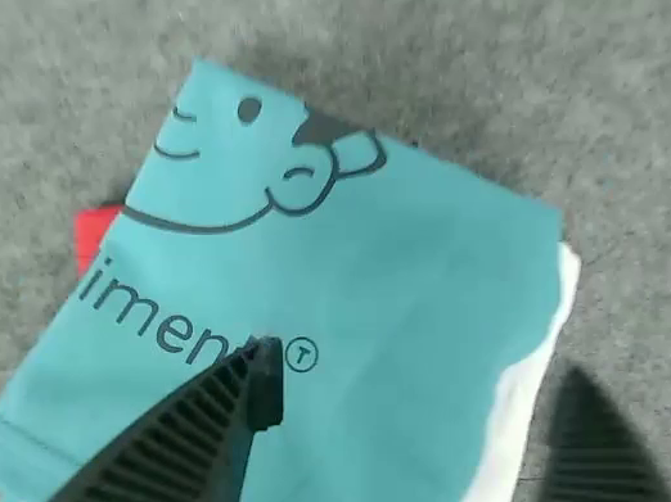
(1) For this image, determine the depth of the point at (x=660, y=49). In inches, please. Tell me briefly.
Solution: Looking through the camera, the point at (x=660, y=49) is about 12.0 in away.
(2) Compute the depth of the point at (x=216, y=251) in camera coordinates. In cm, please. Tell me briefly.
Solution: From where the picture was taken, the point at (x=216, y=251) is about 19.3 cm away.
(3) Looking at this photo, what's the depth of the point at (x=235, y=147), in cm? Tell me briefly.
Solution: From the lens, the point at (x=235, y=147) is about 20.0 cm away.
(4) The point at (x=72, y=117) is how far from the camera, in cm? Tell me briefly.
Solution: The camera is separated from the point at (x=72, y=117) by 27.8 cm.
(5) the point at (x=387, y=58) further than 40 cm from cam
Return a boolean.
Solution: false
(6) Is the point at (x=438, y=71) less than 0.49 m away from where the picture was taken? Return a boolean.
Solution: true
